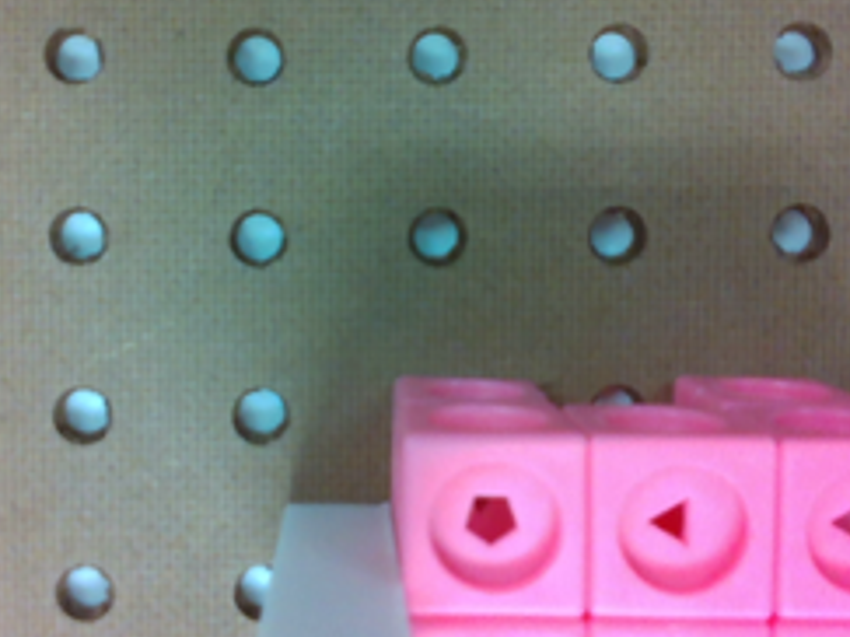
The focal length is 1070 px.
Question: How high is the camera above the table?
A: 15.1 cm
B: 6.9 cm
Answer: A: 15.1 cm

